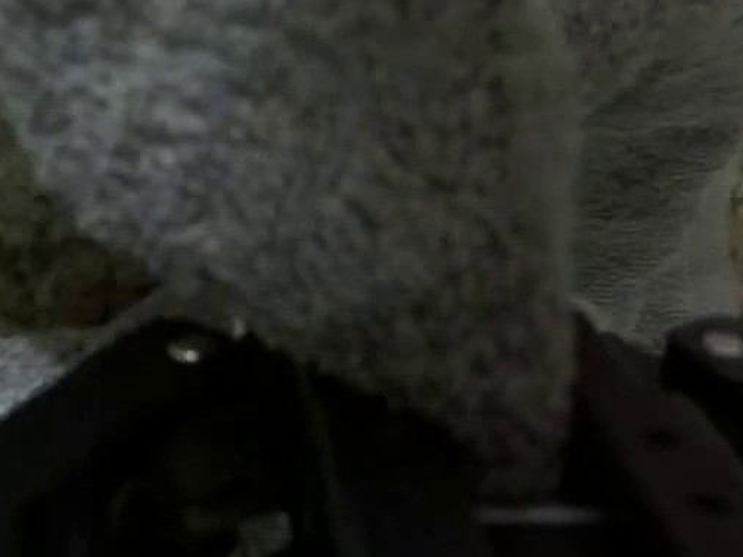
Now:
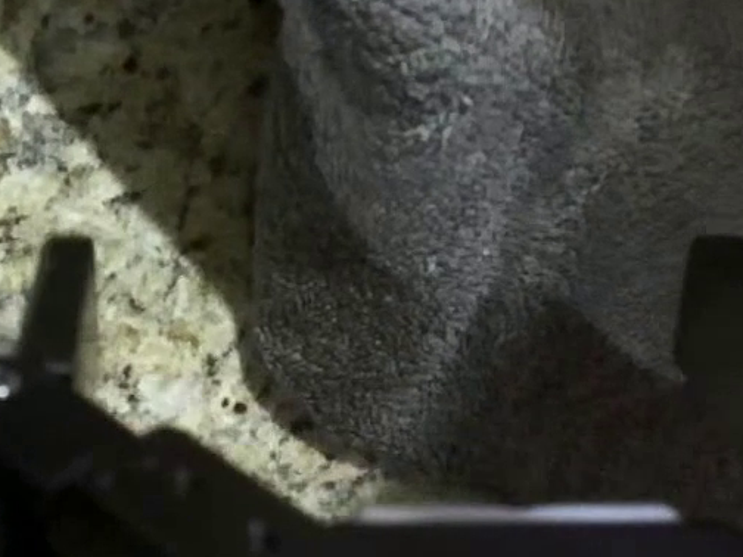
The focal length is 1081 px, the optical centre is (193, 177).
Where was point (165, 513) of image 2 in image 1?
on the gripper
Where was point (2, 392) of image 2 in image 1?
on the gripper
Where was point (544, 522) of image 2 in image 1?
on the gripper
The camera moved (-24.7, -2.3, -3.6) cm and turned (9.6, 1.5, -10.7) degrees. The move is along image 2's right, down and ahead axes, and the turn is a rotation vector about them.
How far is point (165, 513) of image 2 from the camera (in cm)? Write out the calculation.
In image 1: it moves with the camera, so can't triangulate
Estimated depth ≈ 8.8 cm
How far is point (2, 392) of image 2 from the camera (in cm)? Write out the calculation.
In image 1: it moves with the camera, so can't triangulate
Estimated depth ≈ 11.3 cm
